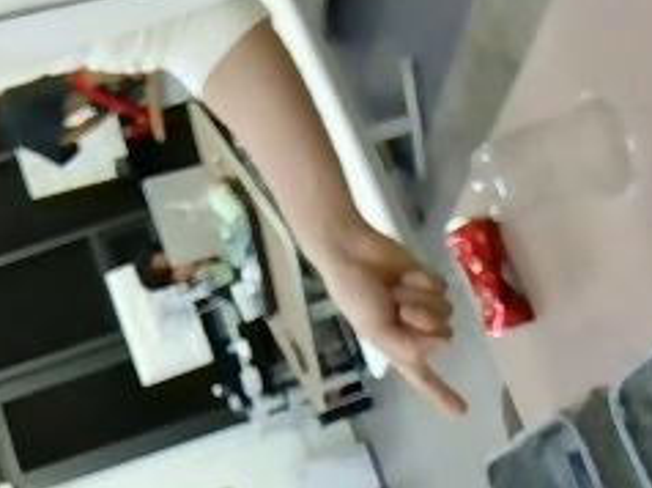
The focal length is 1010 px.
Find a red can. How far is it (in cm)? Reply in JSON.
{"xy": [472, 239], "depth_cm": 99.6}
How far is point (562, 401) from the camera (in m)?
0.99
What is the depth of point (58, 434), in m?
5.59
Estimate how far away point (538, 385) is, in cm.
105.2
